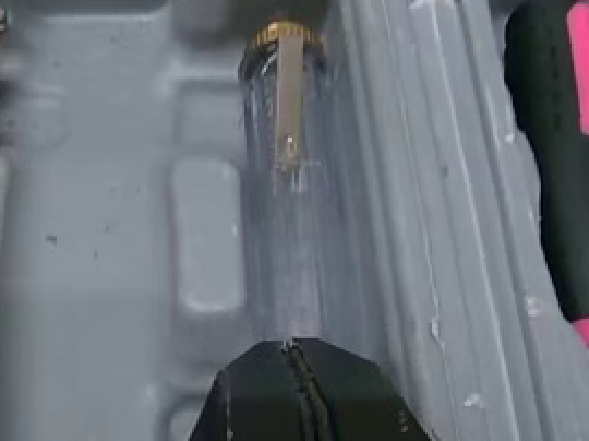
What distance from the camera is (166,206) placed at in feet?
0.427

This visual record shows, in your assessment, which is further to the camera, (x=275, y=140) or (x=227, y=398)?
(x=275, y=140)

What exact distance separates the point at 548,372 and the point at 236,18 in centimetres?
7.1

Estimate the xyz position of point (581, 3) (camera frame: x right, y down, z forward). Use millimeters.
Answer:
(44, -33, 139)

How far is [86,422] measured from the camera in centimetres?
11.1

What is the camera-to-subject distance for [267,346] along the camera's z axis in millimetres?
99

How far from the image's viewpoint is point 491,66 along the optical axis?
128mm

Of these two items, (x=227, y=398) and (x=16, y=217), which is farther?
(x=16, y=217)

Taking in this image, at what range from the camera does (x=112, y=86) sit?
5.50 inches

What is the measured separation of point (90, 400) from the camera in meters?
0.113

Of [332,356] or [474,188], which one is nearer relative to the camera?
[332,356]

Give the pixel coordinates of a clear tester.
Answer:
(280,184)

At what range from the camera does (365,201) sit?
0.379 feet

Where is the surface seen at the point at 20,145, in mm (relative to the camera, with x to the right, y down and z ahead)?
(-43, -12, 131)

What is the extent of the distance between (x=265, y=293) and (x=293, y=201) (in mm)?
15

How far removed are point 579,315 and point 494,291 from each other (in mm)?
12

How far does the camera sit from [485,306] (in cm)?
10.8

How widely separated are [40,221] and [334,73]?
50 millimetres
